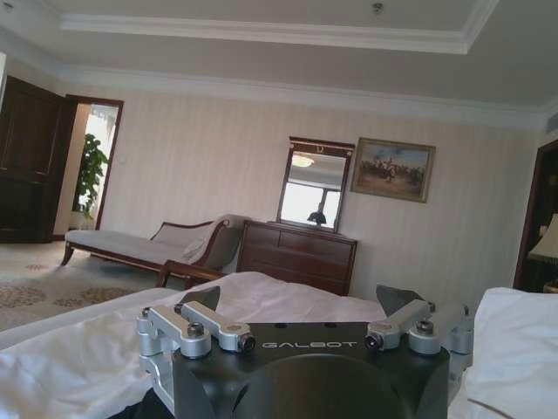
Of pixel (117, 250) and pixel (205, 197), which has the smaller depth?
That would be pixel (117, 250).
Work out how far pixel (316, 100) is from the camera's viewpoint.
Around 3.86 metres.
I want to know how far pixel (315, 192) is from the camera.
Depth: 3.78 metres.
Does the camera see pixel (178, 204) from a shorter distance than pixel (493, 243)? (Y/N)
N
Using depth, how far is pixel (315, 192) from pixel (178, 204)?
Best guess: 1.66 metres.
